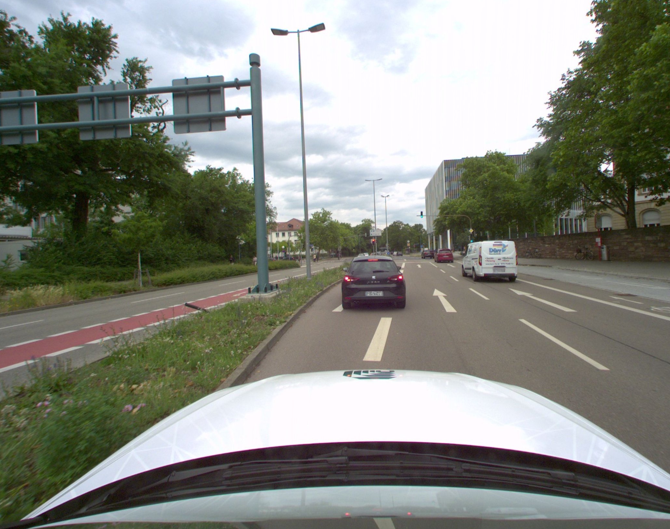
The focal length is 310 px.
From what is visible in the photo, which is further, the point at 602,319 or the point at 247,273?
the point at 247,273

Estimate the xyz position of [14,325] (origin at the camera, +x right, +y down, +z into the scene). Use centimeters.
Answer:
(-912, 171, 1005)

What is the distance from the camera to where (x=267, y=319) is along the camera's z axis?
655 centimetres

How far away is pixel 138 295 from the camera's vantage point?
16.8m

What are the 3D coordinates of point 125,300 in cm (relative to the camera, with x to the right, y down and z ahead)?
(-919, 153, 1504)

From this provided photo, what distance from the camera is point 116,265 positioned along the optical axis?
24809 millimetres

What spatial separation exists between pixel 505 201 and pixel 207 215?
3734cm

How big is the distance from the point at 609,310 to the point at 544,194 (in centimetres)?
2055

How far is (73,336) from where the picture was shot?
7.54m

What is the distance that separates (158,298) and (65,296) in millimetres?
3794

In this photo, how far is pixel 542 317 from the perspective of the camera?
6727 mm

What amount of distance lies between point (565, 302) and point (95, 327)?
1256cm

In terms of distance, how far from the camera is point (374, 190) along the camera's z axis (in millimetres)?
46807

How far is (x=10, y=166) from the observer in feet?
60.3

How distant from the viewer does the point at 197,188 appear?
36813 millimetres

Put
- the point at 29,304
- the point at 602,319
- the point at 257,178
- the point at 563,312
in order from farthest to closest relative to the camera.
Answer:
the point at 29,304 > the point at 257,178 > the point at 563,312 > the point at 602,319

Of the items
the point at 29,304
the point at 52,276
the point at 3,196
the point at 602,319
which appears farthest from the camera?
the point at 3,196

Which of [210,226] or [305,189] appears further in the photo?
[210,226]

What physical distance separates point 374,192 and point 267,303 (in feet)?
136

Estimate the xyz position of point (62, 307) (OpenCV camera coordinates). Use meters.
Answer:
(-10.83, 1.67, 13.85)

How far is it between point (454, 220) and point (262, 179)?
143ft

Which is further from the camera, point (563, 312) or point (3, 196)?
point (3, 196)

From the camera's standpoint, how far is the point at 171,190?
2871 centimetres
